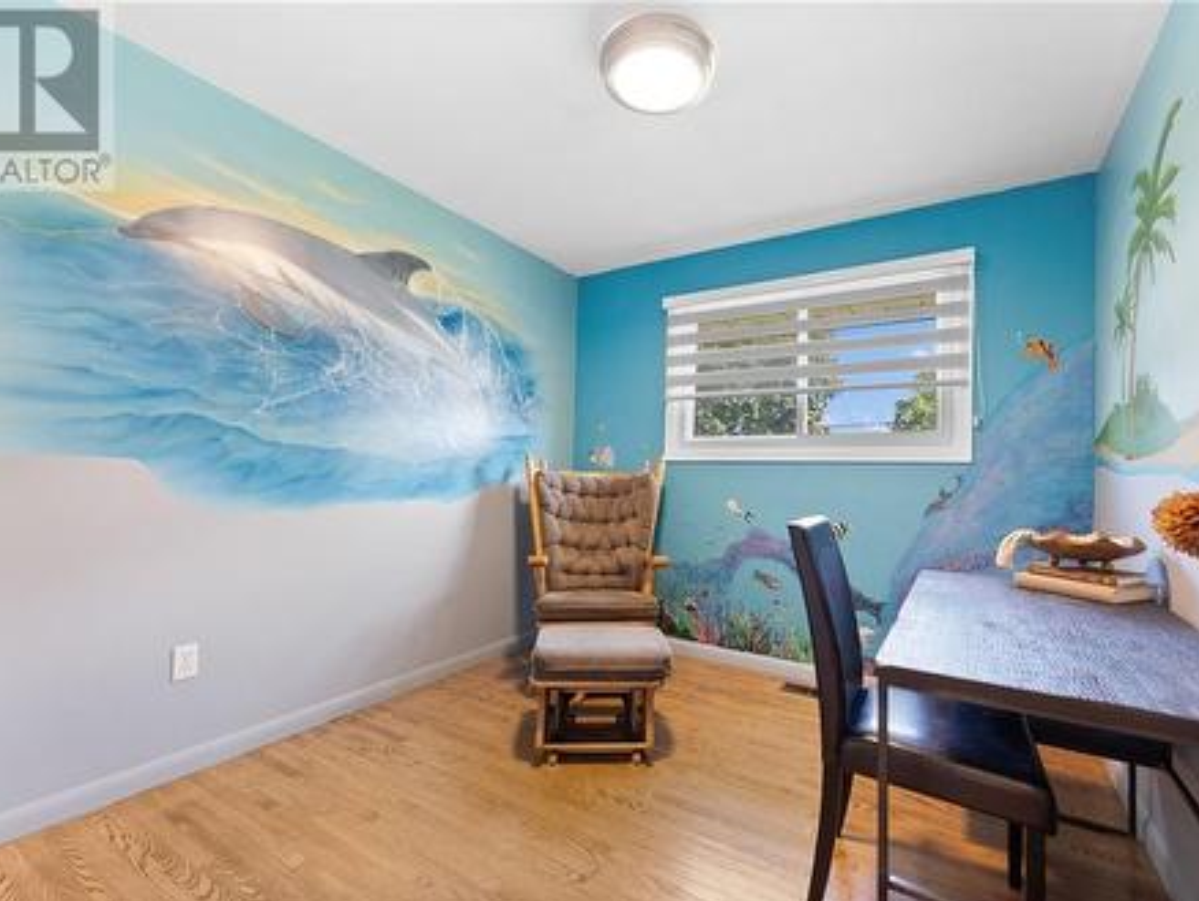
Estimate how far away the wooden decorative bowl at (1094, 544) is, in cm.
152.0
